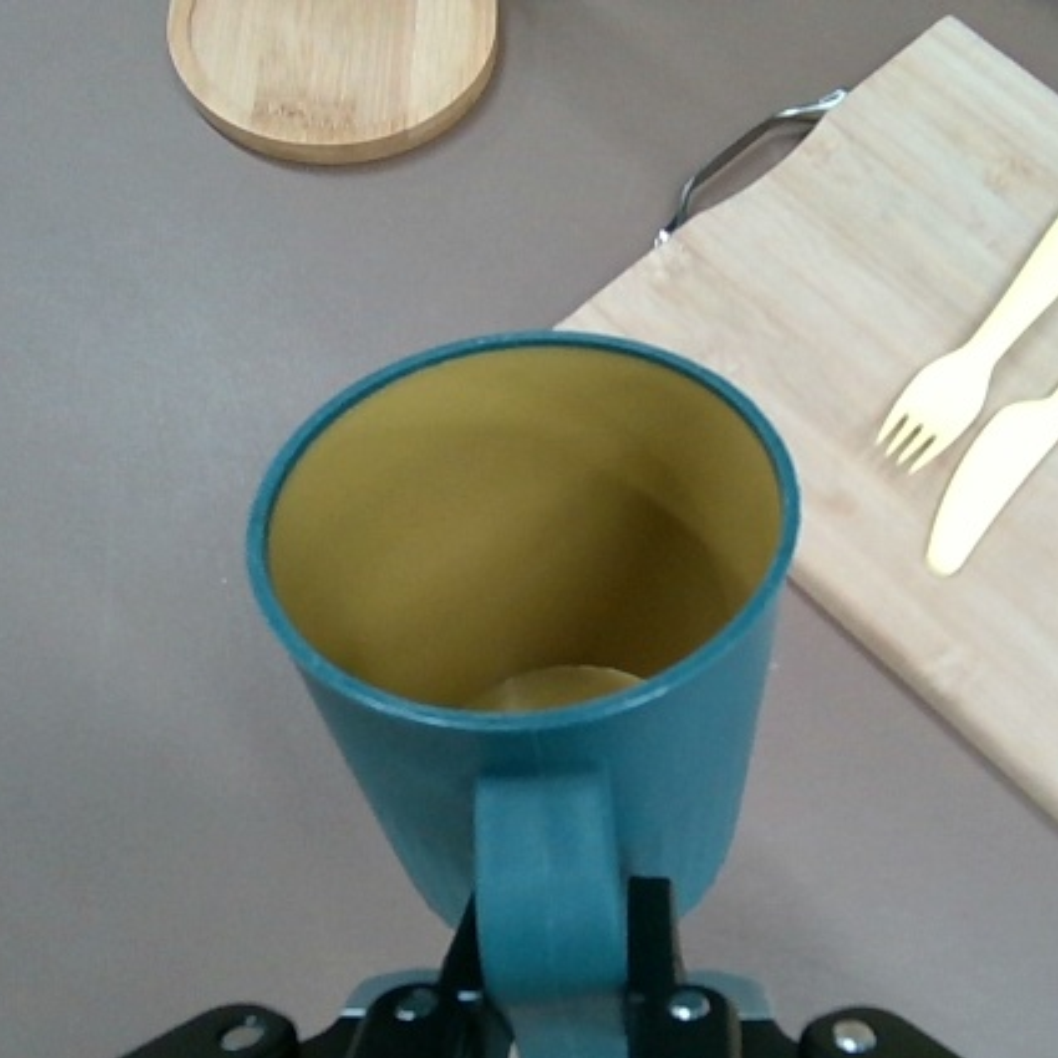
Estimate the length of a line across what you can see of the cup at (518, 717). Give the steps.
True size ~ 7.1 cm
Opposite edges: (369, 799), (786, 570)
Size in pixels = sqrt((786 - 369)**2 + (799 - 570)**2) = 476 px
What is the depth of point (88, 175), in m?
0.387
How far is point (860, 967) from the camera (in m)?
0.305
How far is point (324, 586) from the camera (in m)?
0.165
